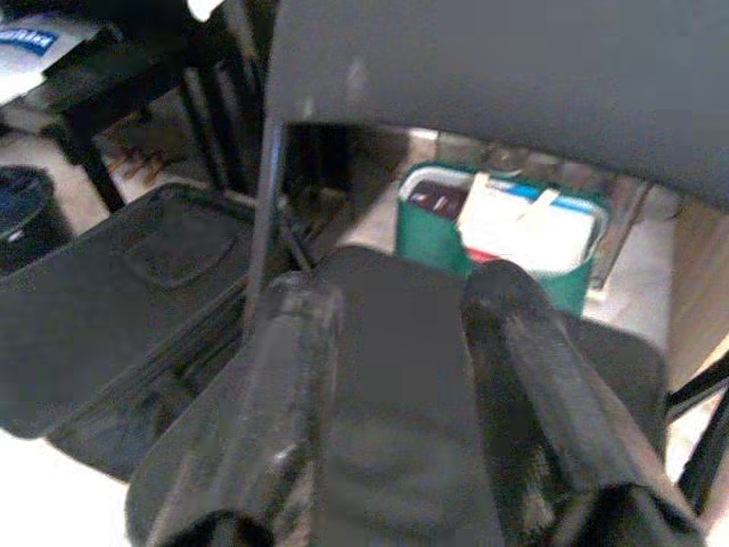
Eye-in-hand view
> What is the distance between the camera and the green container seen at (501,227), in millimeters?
Measured from the camera, the green container seen at (501,227) is 820 millimeters away.
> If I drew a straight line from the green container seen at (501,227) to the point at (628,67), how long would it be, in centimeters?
The 3D distance between the green container seen at (501,227) and the point at (628,67) comes to 53.7 centimeters.
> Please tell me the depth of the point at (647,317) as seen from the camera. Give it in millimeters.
The point at (647,317) appears at a camera distance of 962 millimeters.
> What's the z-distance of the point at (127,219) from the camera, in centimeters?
From the viewpoint of this photo, the point at (127,219) is 86.0 centimeters away.
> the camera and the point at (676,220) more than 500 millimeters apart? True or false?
True
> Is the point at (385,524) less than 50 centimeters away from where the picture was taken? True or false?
True
